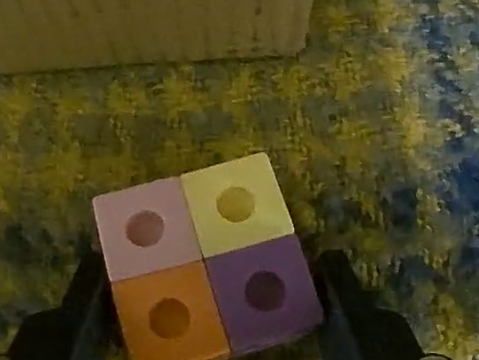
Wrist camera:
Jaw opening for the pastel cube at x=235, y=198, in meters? 0.02 meters wide.
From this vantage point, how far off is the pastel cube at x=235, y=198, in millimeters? Looks like 115 millimeters.
